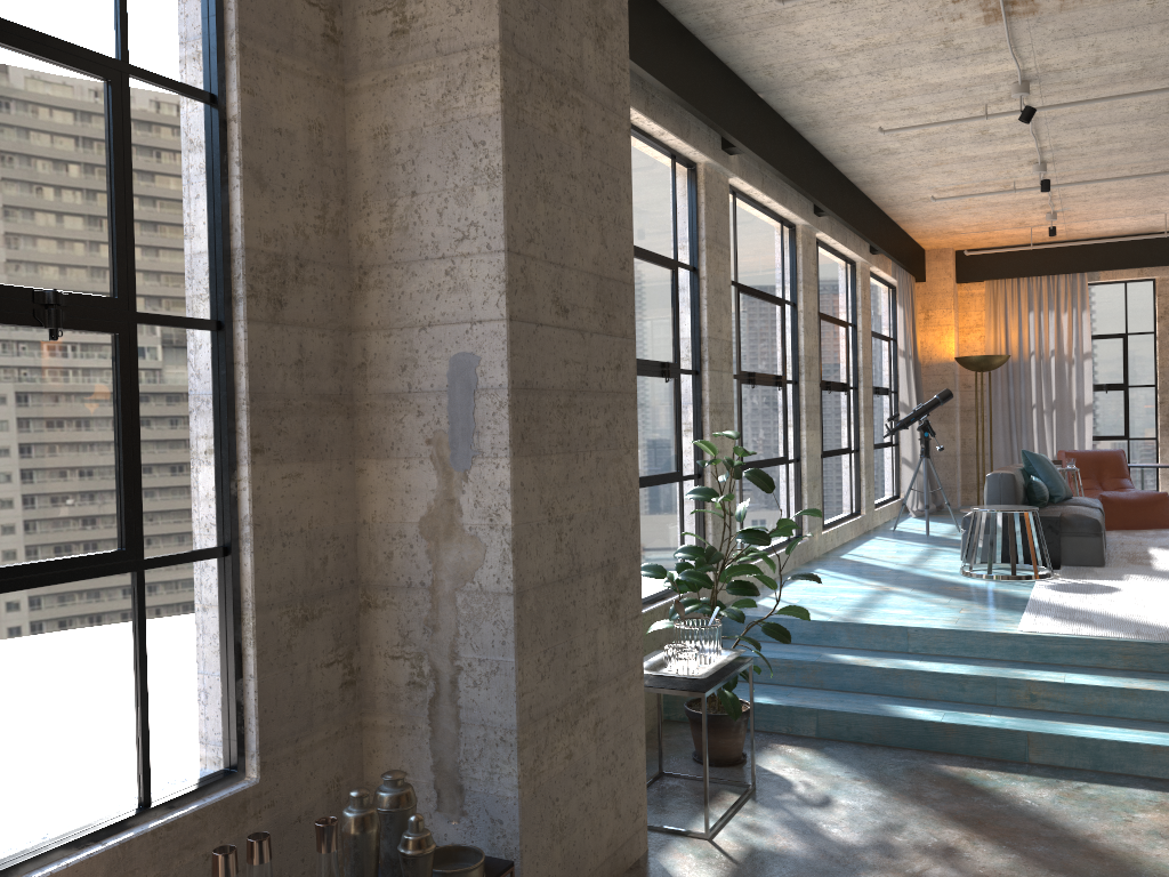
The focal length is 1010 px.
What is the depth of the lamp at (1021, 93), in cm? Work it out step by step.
Endpoints: (1018, 81), (1029, 124)
True size ≈ 27.3 cm
Apparent size = sqrt((1029 - 1018)^2 + (124 - 81)^2) = 44 px
Depth = focal length * true size / apparent size = 1010 * 27.3 / 44 = 626.7 cm
